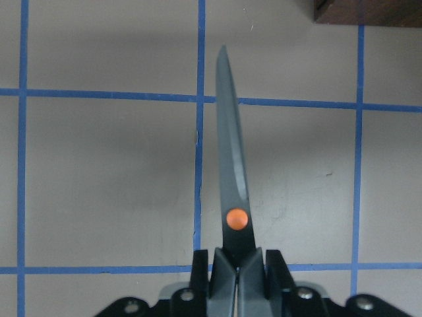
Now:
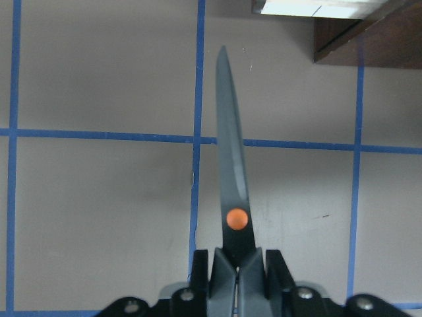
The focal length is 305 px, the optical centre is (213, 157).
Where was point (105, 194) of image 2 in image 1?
[112, 152]
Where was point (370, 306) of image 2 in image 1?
on the gripper
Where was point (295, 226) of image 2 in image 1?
[298, 184]
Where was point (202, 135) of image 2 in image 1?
[205, 94]
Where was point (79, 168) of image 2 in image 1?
[86, 127]
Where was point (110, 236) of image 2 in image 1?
[117, 193]
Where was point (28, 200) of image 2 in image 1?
[37, 158]
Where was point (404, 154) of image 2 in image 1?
[406, 113]
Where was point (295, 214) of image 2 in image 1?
[298, 172]
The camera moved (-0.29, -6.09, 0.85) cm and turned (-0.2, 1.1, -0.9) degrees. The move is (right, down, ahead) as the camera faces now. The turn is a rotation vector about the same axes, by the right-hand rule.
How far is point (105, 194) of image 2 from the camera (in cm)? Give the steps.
Match in image 1: (112, 152)
Lens distortion: small
Without the rotation = (112, 152) rotated by (0.2, -1.1, 0.9) degrees = (106, 149)
Parallax in y = 149 - 194 = -45 px
Pixels from centre = 149 - 157 = -8 px
Depth = (focal length × move down - pixels from centre × move ahead) / parallax = (305 × (-6.09) - (-8) × 0.85) / (-45) = (-1857.45 - (-6.8)) / (-45) = -1850.65 / (-45) = 41.1 cm
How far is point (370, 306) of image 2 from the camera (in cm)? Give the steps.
Match in image 1: it moves with the camera, so can't triangulate
Estimated depth ≈ 10.2 cm
